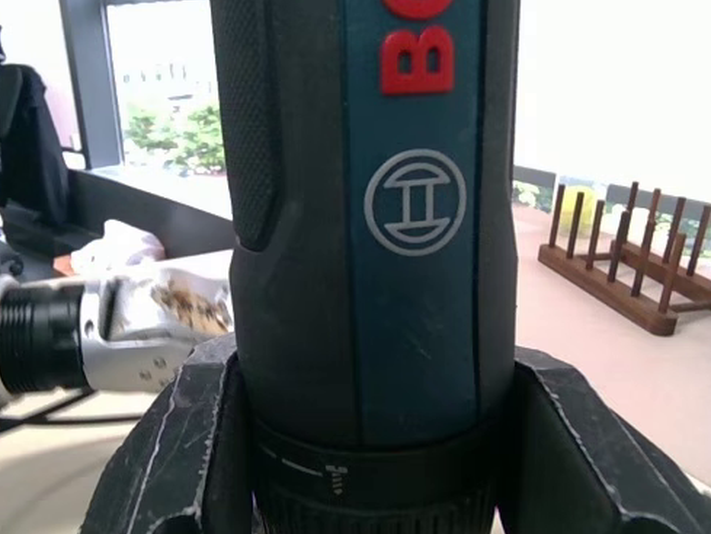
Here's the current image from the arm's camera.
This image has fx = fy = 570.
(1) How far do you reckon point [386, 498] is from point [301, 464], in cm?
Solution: 1.2 centimeters
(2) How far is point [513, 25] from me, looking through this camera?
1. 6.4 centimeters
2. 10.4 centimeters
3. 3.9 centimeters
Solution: 1
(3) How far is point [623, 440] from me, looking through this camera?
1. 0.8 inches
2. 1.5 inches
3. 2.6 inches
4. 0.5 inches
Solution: 3
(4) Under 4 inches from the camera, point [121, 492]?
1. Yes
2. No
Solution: 1
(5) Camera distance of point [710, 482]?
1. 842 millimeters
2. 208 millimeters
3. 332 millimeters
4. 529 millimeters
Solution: 3
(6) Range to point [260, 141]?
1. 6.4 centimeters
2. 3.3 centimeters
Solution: 1
